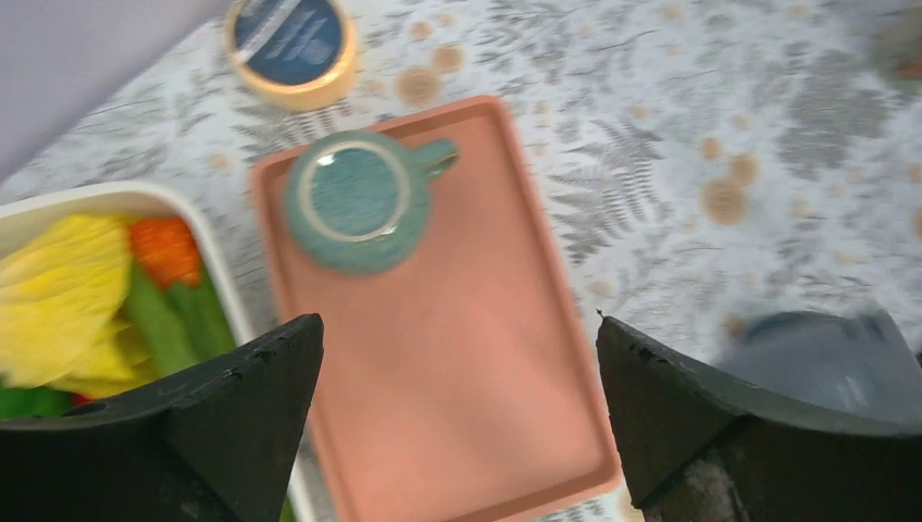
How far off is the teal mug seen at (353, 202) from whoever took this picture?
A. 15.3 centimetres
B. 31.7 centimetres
B.
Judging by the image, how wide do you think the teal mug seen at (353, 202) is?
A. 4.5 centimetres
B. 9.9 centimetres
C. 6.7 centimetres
B.
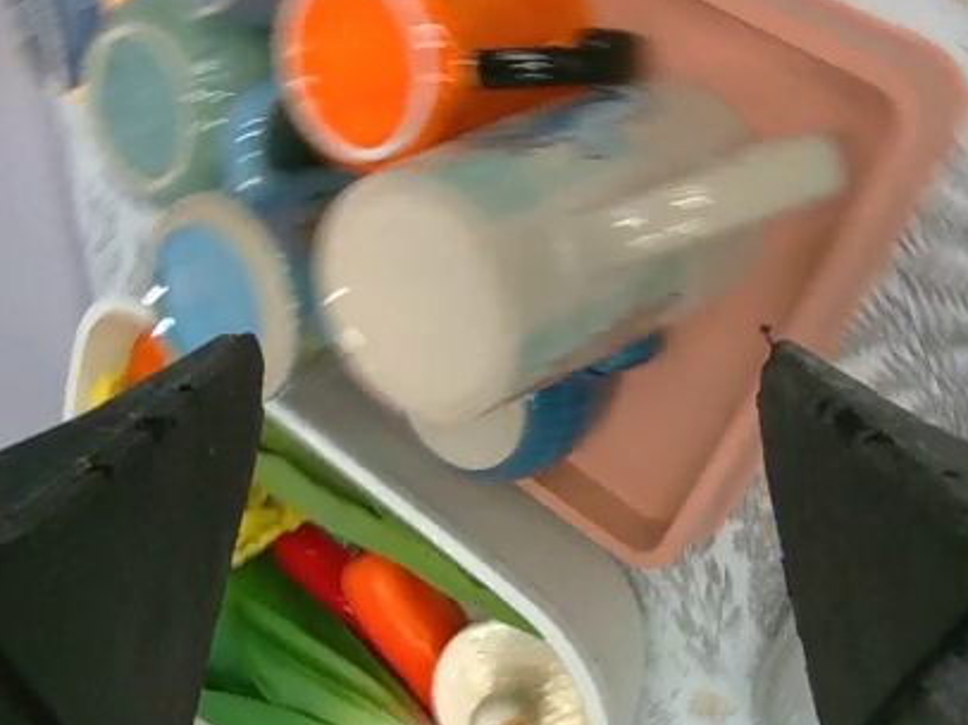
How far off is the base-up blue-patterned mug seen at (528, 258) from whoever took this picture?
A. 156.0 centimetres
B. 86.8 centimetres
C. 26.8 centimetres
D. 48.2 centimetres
C.
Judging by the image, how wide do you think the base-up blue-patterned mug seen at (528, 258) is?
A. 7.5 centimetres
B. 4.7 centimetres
A.
